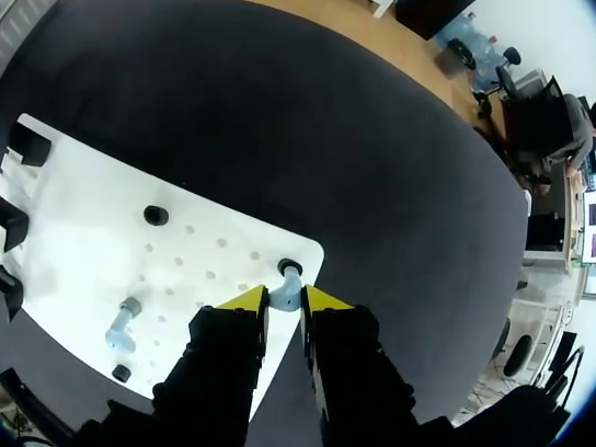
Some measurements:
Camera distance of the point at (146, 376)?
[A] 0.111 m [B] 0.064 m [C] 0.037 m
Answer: A
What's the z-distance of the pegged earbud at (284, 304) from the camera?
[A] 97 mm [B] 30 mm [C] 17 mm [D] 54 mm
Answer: A
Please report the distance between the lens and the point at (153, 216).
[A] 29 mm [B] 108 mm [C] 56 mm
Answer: B
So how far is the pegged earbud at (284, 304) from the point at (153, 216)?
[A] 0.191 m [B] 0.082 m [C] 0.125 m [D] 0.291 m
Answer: B
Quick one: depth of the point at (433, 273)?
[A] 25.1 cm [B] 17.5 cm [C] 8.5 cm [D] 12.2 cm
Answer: B
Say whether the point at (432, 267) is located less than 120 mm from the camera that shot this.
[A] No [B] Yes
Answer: A
